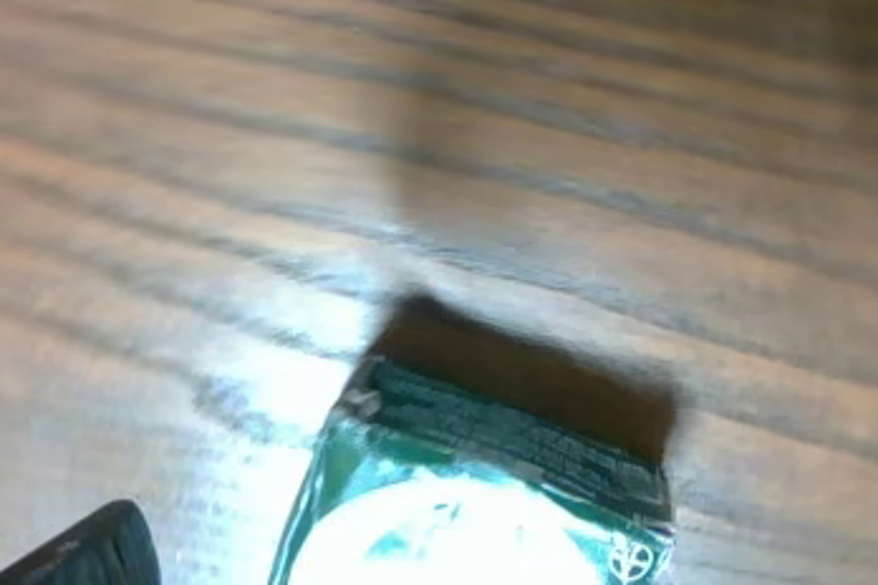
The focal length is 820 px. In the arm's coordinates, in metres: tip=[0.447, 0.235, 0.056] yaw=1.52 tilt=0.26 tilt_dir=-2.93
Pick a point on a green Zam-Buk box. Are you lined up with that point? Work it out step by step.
Green Zam-Buk box: pixel (478, 543)
Where the gripper would land: (530, 378)
Offset right in the image ≈ -0.007 m
Offset up in the image ≈ -0.020 m
Image right, in the arm's axes = (cos(yaw), sin(yaw)) = (cos(1.52), sin(1.52)) = (0.051, 0.999)
Image up, in the arm's axes = (-sin(yaw), cos(yaw)) = (-0.999, 0.051)
Move = offset right * image right + offset up * image up = -0.007 * (0.051, 0.999) + (-0.020) * (-0.999, 0.051) = (0.020, -0.008) m
Goal = tip + move = (0.447, 0.235) + (0.020, -0.008) = (0.467, 0.227) m
Length of the move = sqrt(0.020^2 + (-0.008)^2) = 0.022 m
Lined up (within 0.02 m)? 0.022 >= 0.02, so no
